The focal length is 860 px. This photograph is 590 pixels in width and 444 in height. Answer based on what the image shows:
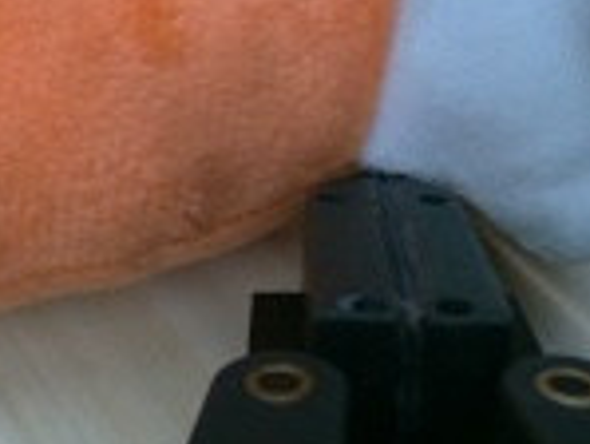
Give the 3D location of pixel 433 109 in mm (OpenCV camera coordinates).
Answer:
(16, -13, 101)

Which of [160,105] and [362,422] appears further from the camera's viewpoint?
[160,105]

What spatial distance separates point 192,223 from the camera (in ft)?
0.34

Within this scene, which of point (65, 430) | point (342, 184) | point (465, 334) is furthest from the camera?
point (65, 430)

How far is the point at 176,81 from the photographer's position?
0.321 ft

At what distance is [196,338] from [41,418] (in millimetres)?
23

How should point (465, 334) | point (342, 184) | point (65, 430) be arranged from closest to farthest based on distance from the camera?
1. point (465, 334)
2. point (342, 184)
3. point (65, 430)

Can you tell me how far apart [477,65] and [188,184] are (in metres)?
0.04

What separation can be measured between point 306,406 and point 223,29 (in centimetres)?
4.8

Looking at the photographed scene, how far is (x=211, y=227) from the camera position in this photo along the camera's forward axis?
0.09m

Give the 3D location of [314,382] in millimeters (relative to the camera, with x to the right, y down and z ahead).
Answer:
(2, 13, 70)

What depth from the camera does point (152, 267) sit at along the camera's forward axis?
0.11 meters

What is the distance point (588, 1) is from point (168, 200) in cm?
5.3

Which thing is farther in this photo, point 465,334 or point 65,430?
point 65,430

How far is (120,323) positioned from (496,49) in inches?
2.46

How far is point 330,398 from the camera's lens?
0.07m

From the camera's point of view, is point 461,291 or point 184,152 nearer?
point 461,291

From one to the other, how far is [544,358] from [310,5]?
0.05 metres

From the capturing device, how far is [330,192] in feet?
0.30

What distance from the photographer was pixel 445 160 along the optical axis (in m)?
0.09

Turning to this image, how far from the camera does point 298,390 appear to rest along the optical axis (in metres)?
0.07

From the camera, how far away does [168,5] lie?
0.10 meters

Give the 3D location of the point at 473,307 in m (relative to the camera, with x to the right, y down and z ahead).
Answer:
(0.015, 0.007, 0.074)
